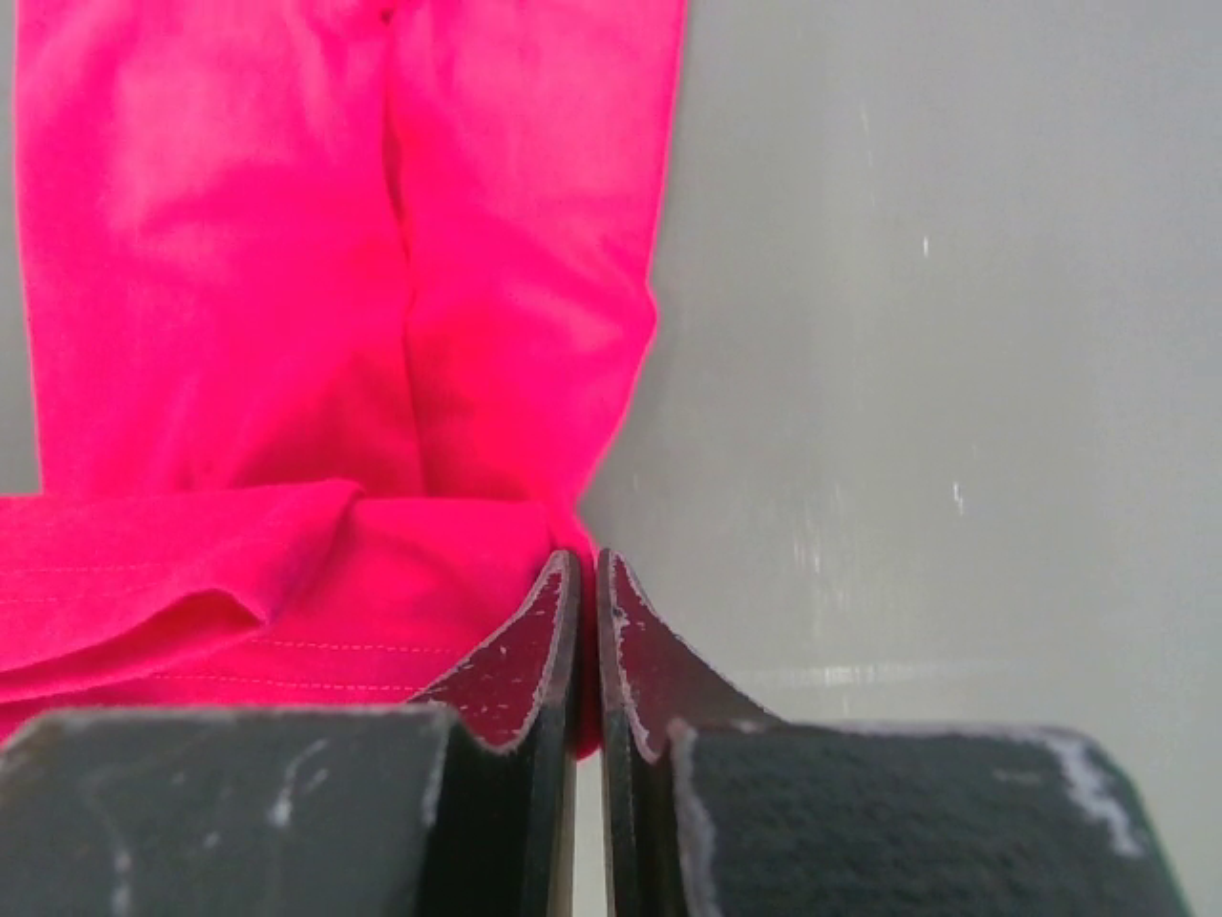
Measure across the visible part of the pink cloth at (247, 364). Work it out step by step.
Real size ~ 20.3 cm
Edges: (35, 364), (638, 364)
Size in the image = 638 - 35 = 603 px
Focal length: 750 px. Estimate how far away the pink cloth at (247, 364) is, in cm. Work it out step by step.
Distance = focal length * real size / size in the image = 750 * 20.3 / 603 = 25.2 cm
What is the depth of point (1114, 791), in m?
0.032
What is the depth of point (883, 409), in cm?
25.4
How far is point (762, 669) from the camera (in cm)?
25.7
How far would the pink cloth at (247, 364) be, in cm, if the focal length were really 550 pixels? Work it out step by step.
Distance = focal length * real size / size in the image = 550 * 20.3 / 603 = 18.5 cm
